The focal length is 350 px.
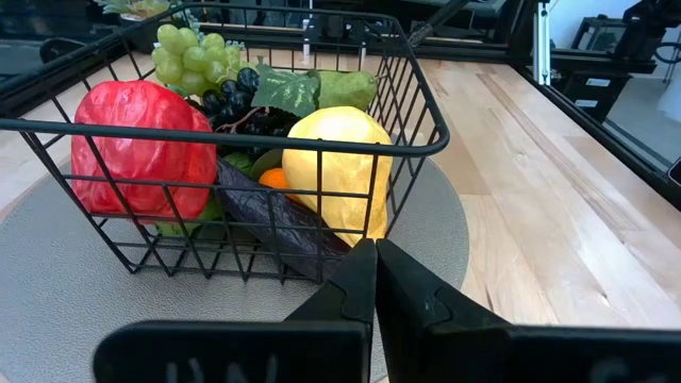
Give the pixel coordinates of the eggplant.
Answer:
(277,213)

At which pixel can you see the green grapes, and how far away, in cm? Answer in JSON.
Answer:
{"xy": [192, 59], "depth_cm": 25.7}

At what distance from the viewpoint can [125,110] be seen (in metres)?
0.179

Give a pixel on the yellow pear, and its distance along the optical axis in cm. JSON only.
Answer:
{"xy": [335, 169], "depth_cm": 19.2}

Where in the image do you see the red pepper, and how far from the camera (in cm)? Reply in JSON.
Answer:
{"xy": [144, 149], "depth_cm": 17.7}

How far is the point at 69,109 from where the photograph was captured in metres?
0.426

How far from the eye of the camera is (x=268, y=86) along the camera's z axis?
0.232 m

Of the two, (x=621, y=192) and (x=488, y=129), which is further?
(x=488, y=129)

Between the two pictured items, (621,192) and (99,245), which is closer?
(99,245)

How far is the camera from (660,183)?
1.213ft

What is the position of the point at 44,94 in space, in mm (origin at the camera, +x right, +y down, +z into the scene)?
(-386, -131, 440)

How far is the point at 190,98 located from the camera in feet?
0.908

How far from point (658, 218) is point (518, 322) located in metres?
0.232

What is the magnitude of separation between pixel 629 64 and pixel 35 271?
38.78 inches

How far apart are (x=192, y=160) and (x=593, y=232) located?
347 mm

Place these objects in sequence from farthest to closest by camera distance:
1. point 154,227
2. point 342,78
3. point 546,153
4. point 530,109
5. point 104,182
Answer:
point 530,109, point 546,153, point 342,78, point 154,227, point 104,182

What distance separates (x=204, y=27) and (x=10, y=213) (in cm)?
56.1

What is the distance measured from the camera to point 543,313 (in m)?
0.245

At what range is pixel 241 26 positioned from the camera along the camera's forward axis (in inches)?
28.86

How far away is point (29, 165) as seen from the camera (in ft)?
1.105

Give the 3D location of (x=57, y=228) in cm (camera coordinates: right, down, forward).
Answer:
(-23.1, 2.7, 27.6)
